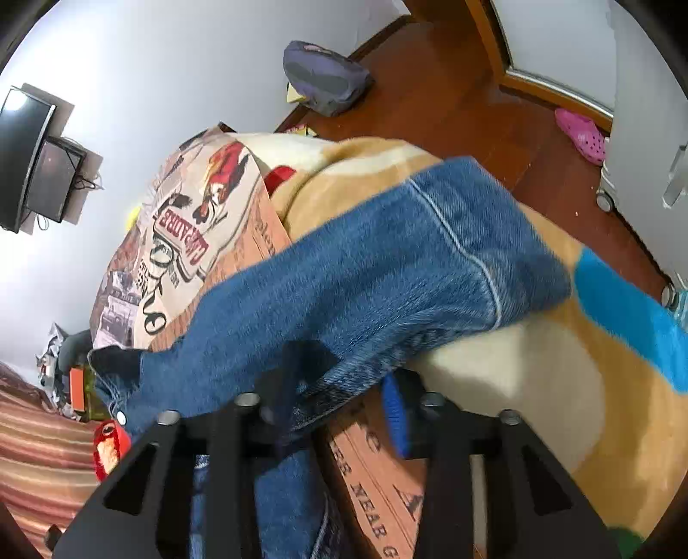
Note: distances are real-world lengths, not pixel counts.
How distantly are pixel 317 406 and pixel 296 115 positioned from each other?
1543 mm

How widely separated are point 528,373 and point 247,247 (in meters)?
0.242

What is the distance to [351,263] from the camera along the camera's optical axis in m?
0.124

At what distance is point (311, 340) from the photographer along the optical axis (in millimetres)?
120

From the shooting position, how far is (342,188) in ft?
0.606

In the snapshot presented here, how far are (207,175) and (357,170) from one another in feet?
1.228

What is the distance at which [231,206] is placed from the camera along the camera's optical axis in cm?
35.1

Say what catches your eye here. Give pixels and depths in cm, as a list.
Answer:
- sleeve (387, 267): 12.1 cm

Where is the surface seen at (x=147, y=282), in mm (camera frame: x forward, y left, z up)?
(484, 420, 4)

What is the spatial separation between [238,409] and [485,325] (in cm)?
9.7

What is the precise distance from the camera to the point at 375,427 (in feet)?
0.382

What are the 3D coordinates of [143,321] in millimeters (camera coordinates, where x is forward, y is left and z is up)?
(337, 304, -59)

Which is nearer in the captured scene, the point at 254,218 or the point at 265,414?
the point at 265,414

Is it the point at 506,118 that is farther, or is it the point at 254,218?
the point at 506,118

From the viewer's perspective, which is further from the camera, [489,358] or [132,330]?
[132,330]

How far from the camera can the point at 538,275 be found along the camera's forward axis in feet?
0.295

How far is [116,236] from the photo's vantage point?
43.25 inches

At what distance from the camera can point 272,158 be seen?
33.6 centimetres
